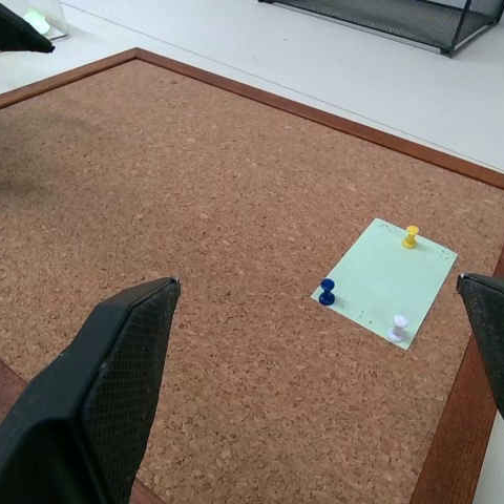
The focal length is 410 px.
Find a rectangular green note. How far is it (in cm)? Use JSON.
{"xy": [384, 280], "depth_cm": 20.9}
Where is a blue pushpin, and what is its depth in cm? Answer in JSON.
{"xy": [327, 298], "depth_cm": 19.6}
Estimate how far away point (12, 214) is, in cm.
22.8
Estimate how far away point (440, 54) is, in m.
0.487
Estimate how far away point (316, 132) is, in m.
0.313
